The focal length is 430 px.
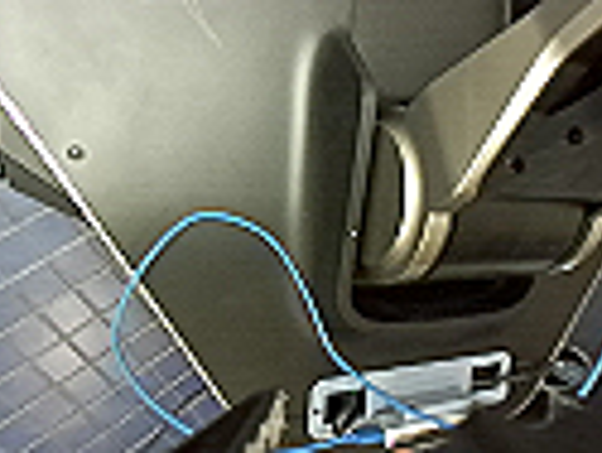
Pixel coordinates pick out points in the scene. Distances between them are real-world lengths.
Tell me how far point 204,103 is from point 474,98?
168 millimetres

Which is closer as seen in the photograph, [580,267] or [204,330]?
[204,330]

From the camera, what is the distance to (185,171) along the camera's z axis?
29.1 cm

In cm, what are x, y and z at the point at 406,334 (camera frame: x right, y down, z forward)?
(9.3, 9.5, 36.9)

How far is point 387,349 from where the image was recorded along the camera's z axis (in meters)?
0.365

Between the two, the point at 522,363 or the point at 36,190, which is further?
the point at 522,363

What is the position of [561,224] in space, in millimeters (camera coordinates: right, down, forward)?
(182, -2, 290)

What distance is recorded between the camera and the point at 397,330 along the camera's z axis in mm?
335

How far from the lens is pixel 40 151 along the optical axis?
26.2 cm

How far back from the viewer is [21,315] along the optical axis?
57.9cm

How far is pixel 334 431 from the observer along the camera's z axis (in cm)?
34.5

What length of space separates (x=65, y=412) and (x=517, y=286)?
2.019 feet

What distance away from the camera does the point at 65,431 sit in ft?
2.050

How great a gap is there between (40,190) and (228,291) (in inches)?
5.92

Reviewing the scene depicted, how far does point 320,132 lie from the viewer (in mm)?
309

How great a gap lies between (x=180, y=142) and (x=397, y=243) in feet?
0.506

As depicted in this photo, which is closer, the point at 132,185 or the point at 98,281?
the point at 132,185
